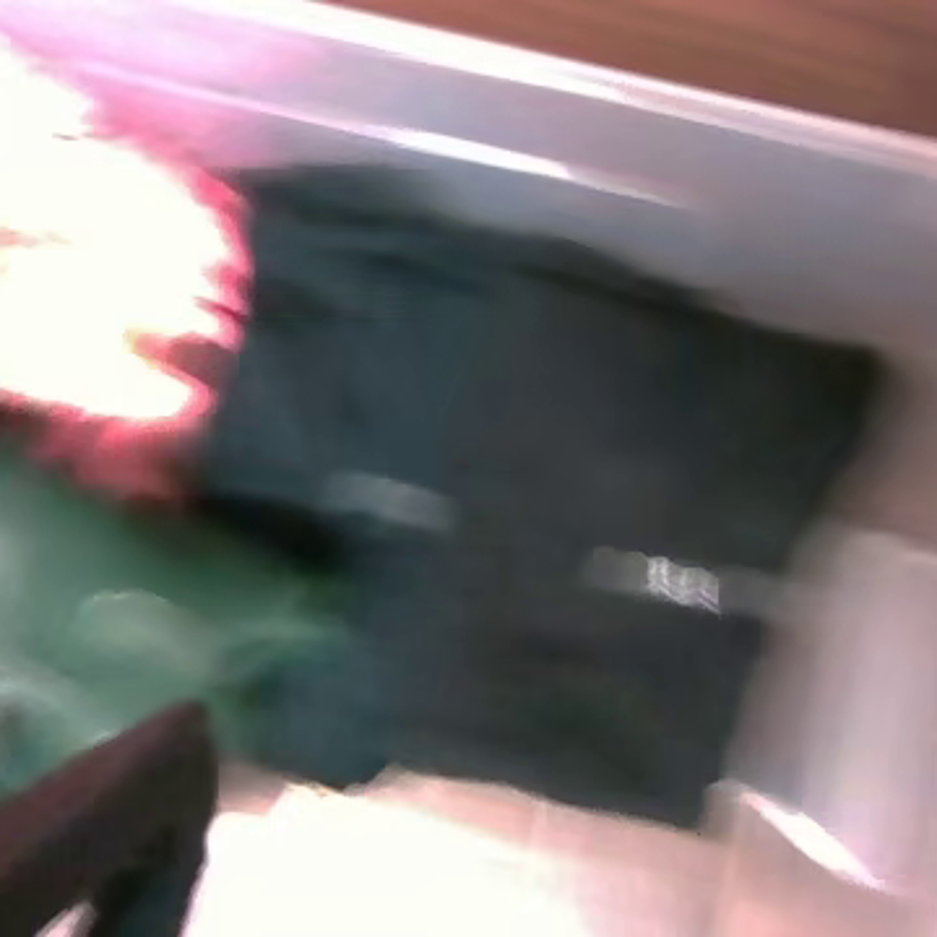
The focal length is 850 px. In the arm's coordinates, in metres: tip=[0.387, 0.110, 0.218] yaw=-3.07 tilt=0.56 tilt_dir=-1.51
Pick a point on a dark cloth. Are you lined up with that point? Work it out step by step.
Dark cloth: pixel (555, 446)
Going straight down, the gripper lands at: (582, 645)
Offset right in the image ≈ -0.010 m
Offset up in the image ≈ 0.063 m
Image right, in the arm's axes = (cos(yaw), sin(yaw)) = (cos(-3.07), sin(-3.07)) = (-0.997, -0.072)
Image up, in the arm's axes = (-sin(yaw), cos(yaw)) = (0.072, -0.997)
Move = offset right × image right + offset up × image up = -0.010 × (-0.997, -0.072) + 0.063 × (0.072, -0.997) = (0.015, -0.062) m
New position = tip + move = (0.387, 0.110) + (0.015, -0.062) = (0.402, 0.048) m
Length of the move = √(0.015² + (-0.062)²) = 0.064 m
Lined up (within 0.02 m)? 0.064 ≥ 0.02, so no
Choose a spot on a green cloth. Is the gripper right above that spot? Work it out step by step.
Green cloth: pixel (121, 615)
Going straight down, the gripper lands at: (582, 645)
Offset right in the image ≈ -0.146 m
Offset up in the image ≈ 0.008 m
Image right, in the arm's axes = (cos(yaw), sin(yaw)) = (cos(-3.07), sin(-3.07)) = (-0.997, -0.072)
Image up, in the arm's axes = (-sin(yaw), cos(yaw)) = (0.072, -0.997)
Move = offset right × image right + offset up × image up = -0.146 × (-0.997, -0.072) + 0.008 × (0.072, -0.997) = (0.146, 0.003) m
New position = tip + move = (0.387, 0.110) + (0.146, 0.003) = (0.533, 0.113) m
Length of the move = √(0.146² + 0.003²) = 0.146 m
Lined up (within 0.02 m)? 0.146 ≥ 0.02, so no
